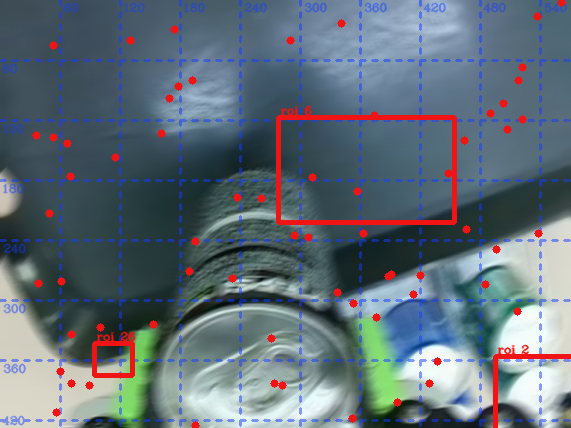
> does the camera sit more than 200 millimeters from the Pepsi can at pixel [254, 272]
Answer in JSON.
{"value": false}
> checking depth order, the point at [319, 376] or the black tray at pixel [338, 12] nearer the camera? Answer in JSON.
{"value": "point at [319, 376]"}
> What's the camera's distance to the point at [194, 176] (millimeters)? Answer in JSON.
{"value_mm": 310}
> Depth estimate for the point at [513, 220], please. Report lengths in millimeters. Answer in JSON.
{"value_mm": 298}
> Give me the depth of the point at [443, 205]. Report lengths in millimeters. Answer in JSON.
{"value_mm": 321}
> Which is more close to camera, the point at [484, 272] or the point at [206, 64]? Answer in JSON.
{"value": "point at [206, 64]"}
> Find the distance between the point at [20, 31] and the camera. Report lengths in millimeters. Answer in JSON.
{"value_mm": 277}
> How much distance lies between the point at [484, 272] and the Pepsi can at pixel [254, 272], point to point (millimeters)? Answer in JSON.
{"value_mm": 318}
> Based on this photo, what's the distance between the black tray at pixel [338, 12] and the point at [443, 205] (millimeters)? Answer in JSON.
{"value_mm": 126}
